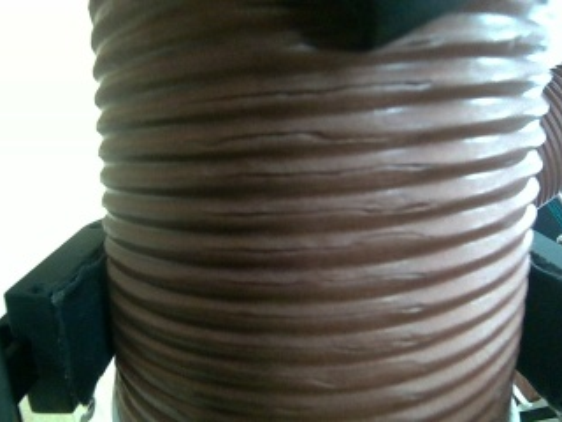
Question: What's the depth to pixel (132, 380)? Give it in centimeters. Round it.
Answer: Somewhere near 6 cm.

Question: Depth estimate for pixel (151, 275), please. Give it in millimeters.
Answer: I'd estimate 53 mm.

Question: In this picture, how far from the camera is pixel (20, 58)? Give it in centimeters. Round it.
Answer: Maybe 19 cm.

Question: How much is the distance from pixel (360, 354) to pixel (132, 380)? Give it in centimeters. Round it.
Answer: I'd say 4 cm.

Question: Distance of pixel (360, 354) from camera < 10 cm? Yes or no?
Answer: Yes

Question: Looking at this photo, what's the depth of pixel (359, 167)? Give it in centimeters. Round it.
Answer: About 4 cm.

